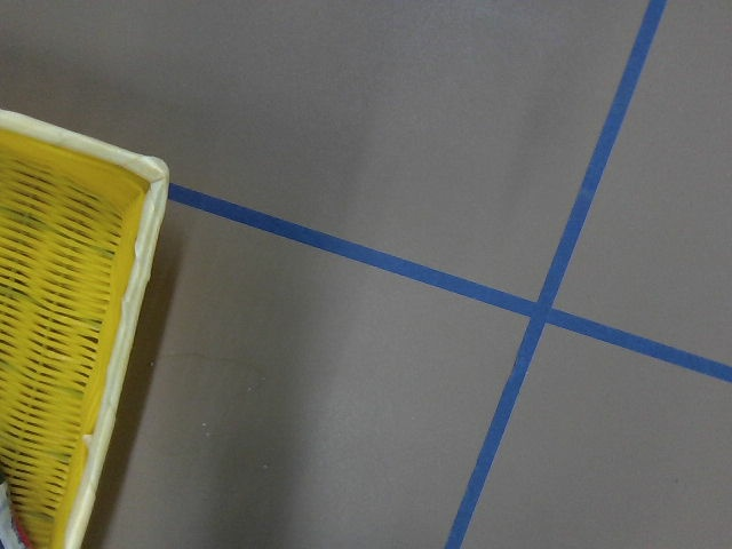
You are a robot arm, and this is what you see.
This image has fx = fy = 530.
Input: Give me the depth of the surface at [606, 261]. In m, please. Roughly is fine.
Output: 0.33 m
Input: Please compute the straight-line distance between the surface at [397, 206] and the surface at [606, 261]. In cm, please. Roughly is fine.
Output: 14 cm
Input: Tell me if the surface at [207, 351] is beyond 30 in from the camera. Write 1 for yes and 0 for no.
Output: 0
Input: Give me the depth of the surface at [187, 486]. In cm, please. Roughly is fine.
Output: 34 cm
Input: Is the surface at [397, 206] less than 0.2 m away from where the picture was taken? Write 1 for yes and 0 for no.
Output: 0
